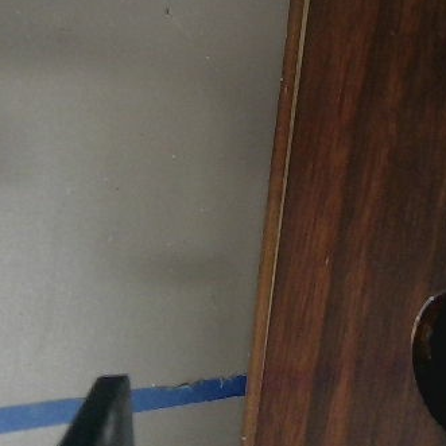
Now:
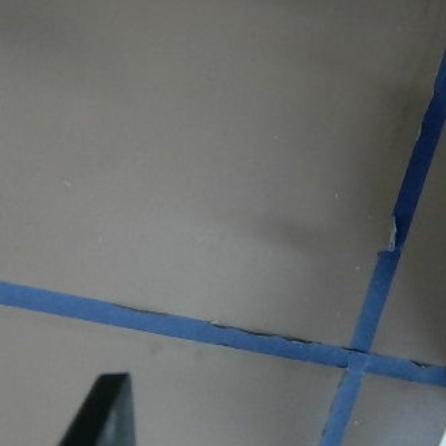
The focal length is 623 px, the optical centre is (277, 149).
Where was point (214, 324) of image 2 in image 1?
out of view
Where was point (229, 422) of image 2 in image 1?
out of view
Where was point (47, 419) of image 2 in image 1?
out of view
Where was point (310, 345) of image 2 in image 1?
out of view
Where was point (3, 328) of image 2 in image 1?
out of view
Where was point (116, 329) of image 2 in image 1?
out of view
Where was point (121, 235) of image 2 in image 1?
out of view
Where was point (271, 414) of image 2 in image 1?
out of view
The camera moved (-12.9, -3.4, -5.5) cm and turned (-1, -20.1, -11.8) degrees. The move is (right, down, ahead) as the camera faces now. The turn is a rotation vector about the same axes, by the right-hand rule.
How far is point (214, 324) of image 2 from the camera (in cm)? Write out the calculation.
In image 1: out of view, so can't triangulate
Depth by eye ≈ 27.7 cm
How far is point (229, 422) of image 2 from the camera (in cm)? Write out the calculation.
In image 1: out of view, so can't triangulate
Depth by eye ≈ 28.8 cm
